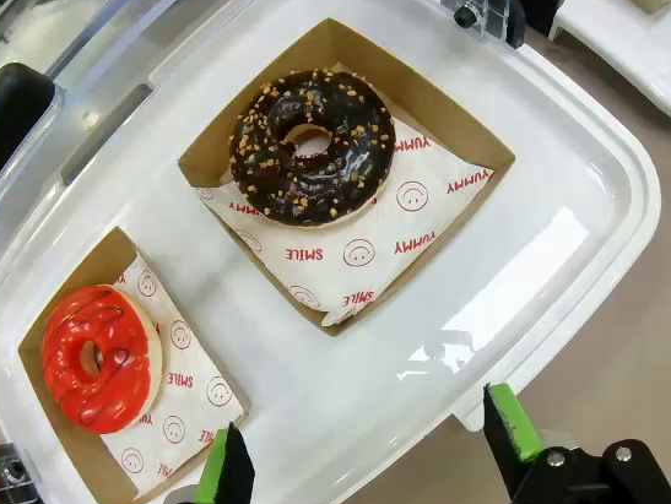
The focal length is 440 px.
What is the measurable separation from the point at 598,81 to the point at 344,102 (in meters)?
0.187

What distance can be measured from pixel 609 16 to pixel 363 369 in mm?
316

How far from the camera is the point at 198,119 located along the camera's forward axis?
268mm

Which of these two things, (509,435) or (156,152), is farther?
(156,152)

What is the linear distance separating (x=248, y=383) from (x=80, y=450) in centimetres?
11.3

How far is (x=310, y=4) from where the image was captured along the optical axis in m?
0.280

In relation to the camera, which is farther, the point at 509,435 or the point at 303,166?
the point at 303,166

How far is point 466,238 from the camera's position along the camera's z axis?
0.786 ft

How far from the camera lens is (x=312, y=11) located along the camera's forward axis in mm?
279

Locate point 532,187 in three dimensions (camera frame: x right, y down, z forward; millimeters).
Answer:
(115, -38, 240)

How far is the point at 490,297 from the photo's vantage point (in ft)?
0.761

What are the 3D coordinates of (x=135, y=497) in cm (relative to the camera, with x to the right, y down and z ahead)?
(-11.6, 14.4, 21.5)

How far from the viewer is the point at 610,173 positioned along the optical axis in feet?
0.779

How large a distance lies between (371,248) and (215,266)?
0.086 meters

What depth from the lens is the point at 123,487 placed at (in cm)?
21.4

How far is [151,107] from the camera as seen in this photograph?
0.906 feet
